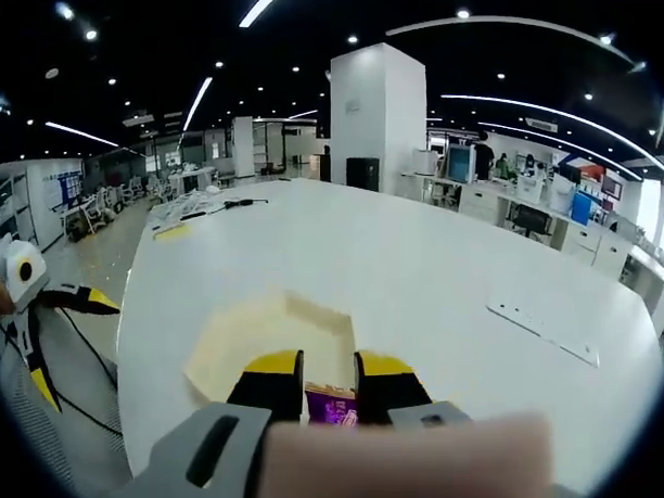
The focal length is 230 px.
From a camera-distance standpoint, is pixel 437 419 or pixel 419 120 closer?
pixel 437 419

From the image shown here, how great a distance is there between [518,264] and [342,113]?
3119mm

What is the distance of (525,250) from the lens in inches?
22.04

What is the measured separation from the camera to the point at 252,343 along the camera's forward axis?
274 millimetres

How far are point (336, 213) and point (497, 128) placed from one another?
22.209ft

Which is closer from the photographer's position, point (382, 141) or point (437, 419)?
point (437, 419)

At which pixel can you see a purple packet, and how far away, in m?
[330, 404], 0.120 m

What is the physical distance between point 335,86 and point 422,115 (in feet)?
4.438

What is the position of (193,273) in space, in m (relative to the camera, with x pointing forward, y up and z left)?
(0.439, -0.055, 0.306)

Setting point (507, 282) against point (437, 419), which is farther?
point (507, 282)

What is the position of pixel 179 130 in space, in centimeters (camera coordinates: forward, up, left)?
(490.3, 345.1, 441.3)

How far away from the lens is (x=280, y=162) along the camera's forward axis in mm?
5499

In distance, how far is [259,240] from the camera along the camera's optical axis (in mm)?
613

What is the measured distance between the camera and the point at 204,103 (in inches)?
162.81

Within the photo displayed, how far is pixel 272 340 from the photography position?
0.930 feet

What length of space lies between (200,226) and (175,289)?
41.9cm

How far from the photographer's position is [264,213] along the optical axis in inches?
33.92

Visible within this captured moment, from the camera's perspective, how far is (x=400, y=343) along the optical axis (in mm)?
287
